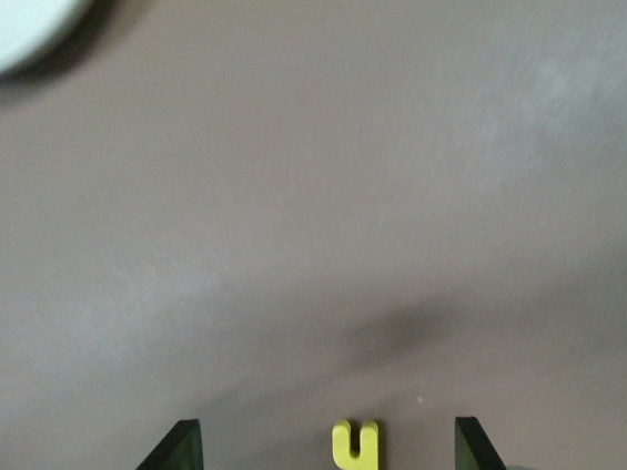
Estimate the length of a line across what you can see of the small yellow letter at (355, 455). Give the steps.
Real span ≈ 2.3 cm
Opposite edges: (333, 455), (377, 455)
Span in the image = 377 - 333 = 44 px
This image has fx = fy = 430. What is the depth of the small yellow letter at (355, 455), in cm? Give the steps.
Depth = focal length * real span / span in the image = 430 * 2.3 / 44 = 22.5 cm
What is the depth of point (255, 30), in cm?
21.1
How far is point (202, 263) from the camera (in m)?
0.226
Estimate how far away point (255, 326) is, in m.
0.227
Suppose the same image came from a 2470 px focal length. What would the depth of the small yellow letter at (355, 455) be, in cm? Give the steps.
Depth = focal length * real span / span in the image = 2470 * 2.3 / 44 = 129.1 cm
